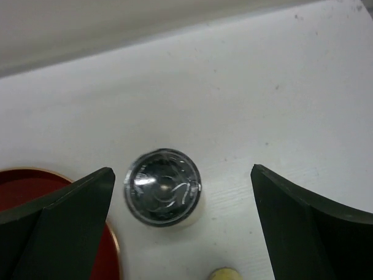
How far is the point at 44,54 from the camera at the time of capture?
423 millimetres

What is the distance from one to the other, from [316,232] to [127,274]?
11.01 inches

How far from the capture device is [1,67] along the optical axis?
42.2 centimetres

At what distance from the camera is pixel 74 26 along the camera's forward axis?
390 millimetres

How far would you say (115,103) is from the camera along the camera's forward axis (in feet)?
1.22

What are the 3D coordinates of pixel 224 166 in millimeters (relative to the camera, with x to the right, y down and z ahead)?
(51, 35, 323)

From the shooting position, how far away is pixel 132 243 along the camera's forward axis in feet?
0.99

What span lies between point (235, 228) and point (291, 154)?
122 millimetres

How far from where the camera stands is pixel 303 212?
0.261 ft

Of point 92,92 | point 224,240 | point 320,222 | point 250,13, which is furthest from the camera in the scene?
point 250,13

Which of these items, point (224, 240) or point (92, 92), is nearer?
point (224, 240)

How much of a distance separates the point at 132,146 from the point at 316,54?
314 mm

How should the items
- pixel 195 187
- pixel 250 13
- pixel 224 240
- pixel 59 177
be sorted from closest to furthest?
pixel 195 187 → pixel 224 240 → pixel 59 177 → pixel 250 13

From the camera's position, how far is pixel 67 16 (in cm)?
37.1

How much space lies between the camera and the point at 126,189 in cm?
19.3

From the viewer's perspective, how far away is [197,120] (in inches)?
13.77

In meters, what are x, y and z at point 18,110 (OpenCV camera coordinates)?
(-0.268, -0.047, 0.385)

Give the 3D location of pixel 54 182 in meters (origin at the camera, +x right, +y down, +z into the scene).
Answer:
(-0.183, 0.059, 0.334)

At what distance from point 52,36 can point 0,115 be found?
0.15m

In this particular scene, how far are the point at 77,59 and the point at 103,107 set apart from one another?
0.11m

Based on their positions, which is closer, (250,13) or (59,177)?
(59,177)

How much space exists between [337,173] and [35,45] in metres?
0.51
